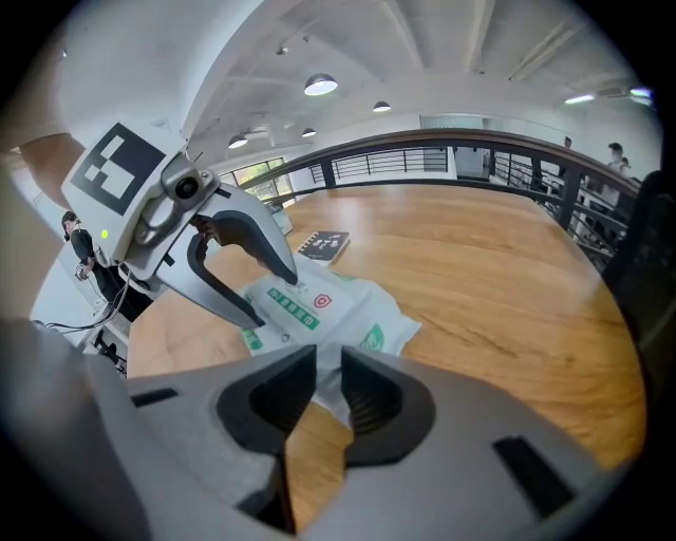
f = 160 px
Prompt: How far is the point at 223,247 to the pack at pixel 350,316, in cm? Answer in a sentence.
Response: Measured in 3D, the distance from the point at 223,247 to the pack at pixel 350,316 is 54.7cm.

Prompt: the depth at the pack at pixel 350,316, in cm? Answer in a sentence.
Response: The pack at pixel 350,316 appears at a camera distance of 13.1cm.

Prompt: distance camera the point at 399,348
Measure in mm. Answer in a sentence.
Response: The depth of the point at 399,348 is 117mm.

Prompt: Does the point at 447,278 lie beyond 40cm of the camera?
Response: no

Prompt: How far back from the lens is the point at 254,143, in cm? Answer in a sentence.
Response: Seen from the camera, the point at 254,143 lies at a depth of 396.3cm.

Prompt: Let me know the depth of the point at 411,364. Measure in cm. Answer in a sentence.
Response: Along the camera's viewing axis, the point at 411,364 is 6.8cm out.

